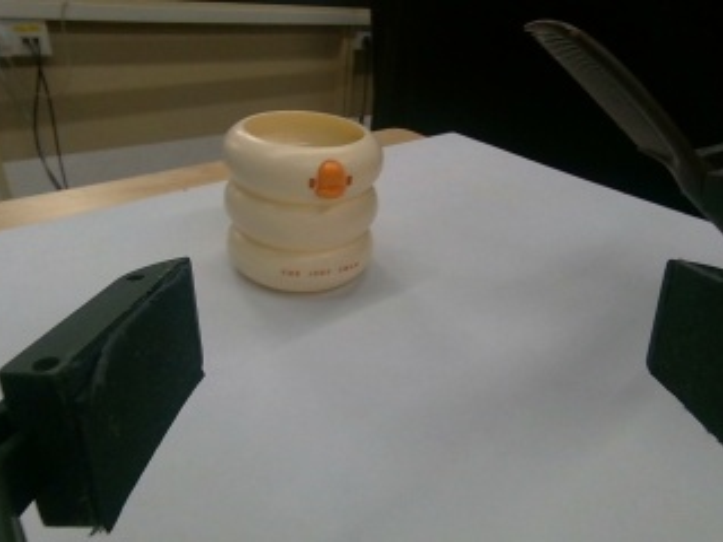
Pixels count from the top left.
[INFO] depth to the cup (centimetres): 28
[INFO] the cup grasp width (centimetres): 10
